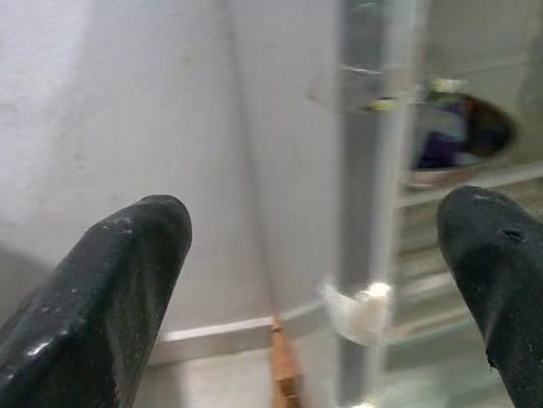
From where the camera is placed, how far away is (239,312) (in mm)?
912

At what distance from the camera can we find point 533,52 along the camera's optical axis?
56.0cm

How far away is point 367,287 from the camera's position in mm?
243

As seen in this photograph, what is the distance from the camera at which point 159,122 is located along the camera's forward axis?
64.0 cm

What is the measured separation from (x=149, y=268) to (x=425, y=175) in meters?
0.302

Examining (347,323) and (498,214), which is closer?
(498,214)

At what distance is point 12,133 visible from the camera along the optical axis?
62.2 cm

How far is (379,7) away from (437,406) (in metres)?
0.579

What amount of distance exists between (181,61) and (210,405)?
68.5 centimetres

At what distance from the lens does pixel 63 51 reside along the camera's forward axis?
565 millimetres

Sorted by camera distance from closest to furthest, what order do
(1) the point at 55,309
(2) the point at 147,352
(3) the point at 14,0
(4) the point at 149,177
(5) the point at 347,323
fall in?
(1) the point at 55,309
(2) the point at 147,352
(5) the point at 347,323
(3) the point at 14,0
(4) the point at 149,177

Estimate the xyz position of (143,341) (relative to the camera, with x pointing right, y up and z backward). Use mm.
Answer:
(-23, -25, -78)

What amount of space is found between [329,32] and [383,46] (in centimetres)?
2.3

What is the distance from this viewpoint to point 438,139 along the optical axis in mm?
351

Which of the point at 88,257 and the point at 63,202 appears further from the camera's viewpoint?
the point at 63,202

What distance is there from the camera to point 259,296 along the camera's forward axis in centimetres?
88.9

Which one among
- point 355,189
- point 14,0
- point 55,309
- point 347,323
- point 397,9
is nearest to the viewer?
point 55,309

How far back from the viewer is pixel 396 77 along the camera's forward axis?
0.172 m

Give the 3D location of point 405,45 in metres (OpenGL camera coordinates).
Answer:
(0.054, 0.064, -0.166)

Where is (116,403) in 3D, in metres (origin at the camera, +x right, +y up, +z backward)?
(-0.025, -0.032, -0.069)

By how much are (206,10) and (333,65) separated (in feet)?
1.462

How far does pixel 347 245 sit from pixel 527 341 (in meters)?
0.154

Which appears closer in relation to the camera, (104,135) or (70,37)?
(70,37)
